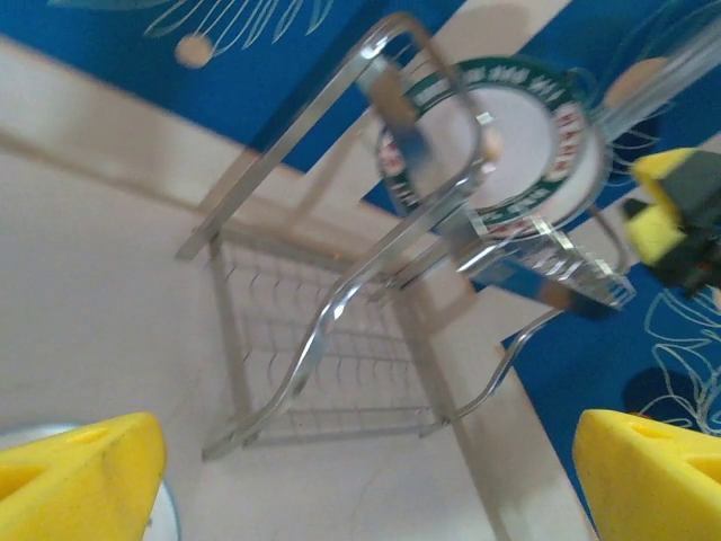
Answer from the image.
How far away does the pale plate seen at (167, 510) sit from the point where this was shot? Its depth is about 0.398 meters.
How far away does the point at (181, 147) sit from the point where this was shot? Its depth is about 0.577 meters.
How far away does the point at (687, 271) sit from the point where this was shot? Its depth is about 0.351 meters.
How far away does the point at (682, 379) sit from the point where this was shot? Its depth is about 0.647 meters.
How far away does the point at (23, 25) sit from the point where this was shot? Its depth is about 0.416 meters.
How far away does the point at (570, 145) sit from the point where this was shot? Its depth is about 0.361 meters.
